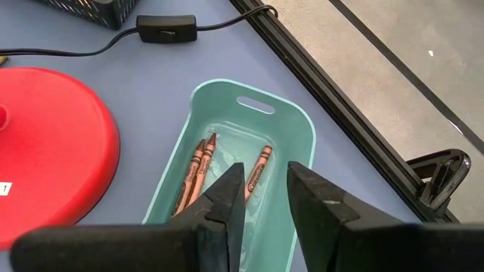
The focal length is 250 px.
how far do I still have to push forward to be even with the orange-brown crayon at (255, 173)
11 cm.
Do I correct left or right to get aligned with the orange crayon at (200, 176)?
Left.
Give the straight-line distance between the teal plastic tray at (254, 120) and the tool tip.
13 cm.
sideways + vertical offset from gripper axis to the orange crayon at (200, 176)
5 cm left and 5 cm down.
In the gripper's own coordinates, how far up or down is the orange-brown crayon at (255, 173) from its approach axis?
6 cm down.
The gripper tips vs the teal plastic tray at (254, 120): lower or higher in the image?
Lower.
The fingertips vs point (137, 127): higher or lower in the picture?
Lower.
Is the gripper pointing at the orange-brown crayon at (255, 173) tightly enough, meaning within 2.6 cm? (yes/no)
No.
